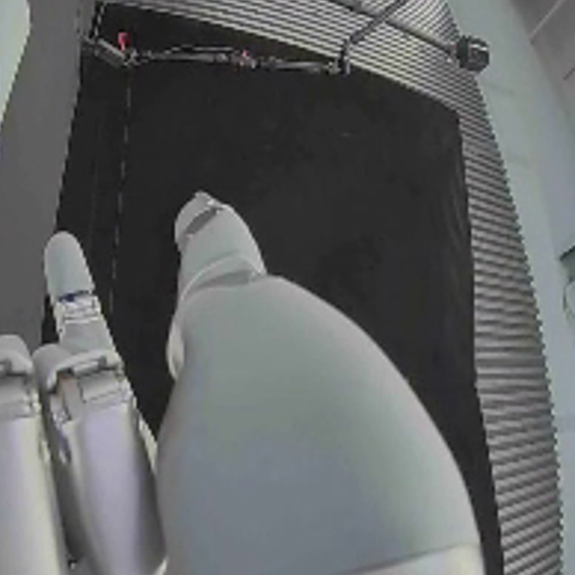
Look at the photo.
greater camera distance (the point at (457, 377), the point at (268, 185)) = the point at (457, 377)
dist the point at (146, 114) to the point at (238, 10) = 413 millimeters
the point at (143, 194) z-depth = 940 millimeters
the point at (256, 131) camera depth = 1106 millimeters
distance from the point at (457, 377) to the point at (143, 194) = 1093 millimeters
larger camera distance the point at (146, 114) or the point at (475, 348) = the point at (475, 348)
